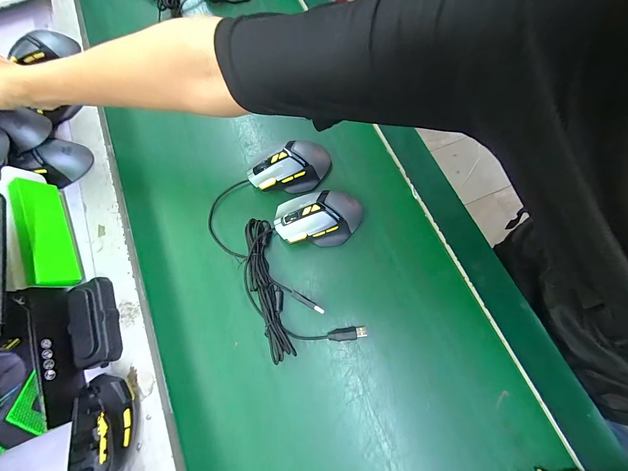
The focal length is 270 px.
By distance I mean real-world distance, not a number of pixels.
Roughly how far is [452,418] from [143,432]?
0.354m

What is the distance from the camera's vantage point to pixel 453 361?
1.052 feet

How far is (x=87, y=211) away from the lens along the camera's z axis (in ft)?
1.284

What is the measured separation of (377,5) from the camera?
0.524ft

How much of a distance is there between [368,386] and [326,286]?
0.130 m

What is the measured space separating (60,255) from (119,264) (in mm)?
71

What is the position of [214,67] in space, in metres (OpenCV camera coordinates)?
(-0.086, -0.145, 0.229)

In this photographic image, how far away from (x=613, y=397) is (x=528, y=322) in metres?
0.135

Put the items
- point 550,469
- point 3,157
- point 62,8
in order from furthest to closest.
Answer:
point 62,8
point 3,157
point 550,469

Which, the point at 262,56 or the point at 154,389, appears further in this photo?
the point at 154,389

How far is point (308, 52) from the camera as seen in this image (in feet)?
0.646

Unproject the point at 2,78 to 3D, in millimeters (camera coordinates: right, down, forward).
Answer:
(-337, -170, 287)

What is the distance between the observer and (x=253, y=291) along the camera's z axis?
341 mm

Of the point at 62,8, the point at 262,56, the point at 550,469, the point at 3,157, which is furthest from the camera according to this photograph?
the point at 62,8

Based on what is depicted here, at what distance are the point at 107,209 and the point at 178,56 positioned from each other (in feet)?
0.896

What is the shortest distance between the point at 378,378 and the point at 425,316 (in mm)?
98

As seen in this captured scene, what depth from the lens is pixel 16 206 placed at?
1.125ft

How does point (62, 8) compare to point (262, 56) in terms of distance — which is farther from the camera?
point (62, 8)

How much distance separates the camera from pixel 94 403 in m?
0.303

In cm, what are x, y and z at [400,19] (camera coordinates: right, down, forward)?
(5.0, -12.6, 15.4)

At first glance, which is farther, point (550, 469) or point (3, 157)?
point (3, 157)

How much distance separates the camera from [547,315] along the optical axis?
1.201ft

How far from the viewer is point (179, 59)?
230 millimetres
